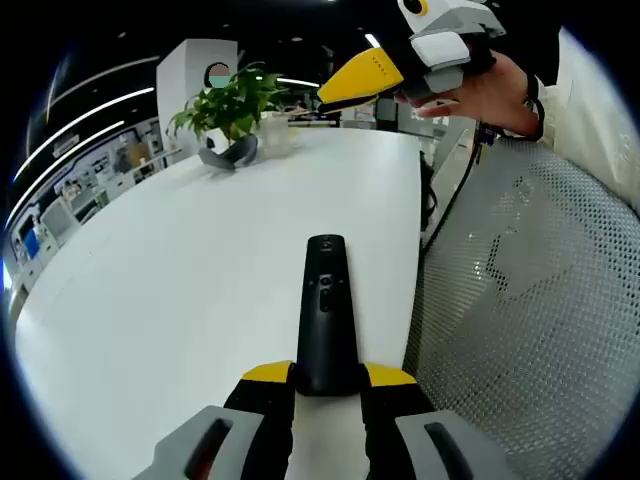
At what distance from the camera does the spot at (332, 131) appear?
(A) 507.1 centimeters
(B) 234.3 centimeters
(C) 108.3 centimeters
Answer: (C)
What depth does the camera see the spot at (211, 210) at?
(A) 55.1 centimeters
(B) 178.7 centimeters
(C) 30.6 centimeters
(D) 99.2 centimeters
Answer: (C)
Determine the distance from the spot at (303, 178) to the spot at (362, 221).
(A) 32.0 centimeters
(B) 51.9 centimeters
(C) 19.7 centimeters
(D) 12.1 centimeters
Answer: (C)
